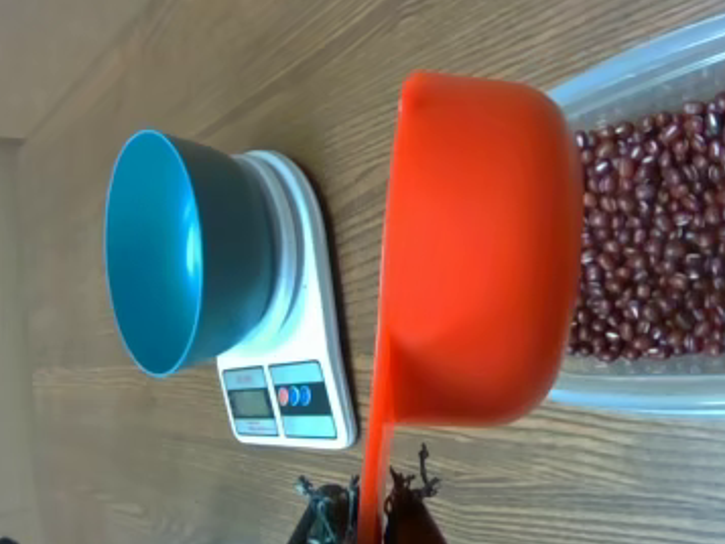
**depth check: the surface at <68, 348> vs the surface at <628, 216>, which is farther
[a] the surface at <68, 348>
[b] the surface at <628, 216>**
a

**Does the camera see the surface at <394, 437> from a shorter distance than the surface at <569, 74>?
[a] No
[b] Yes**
a

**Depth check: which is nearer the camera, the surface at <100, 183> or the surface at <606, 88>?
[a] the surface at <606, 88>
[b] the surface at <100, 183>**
a

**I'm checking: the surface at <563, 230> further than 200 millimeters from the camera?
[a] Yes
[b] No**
b

